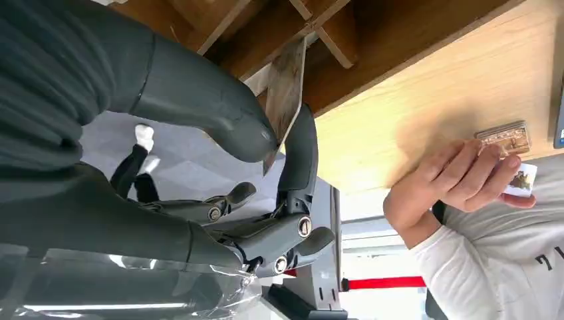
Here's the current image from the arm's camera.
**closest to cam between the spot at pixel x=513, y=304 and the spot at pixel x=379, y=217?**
The spot at pixel x=513, y=304

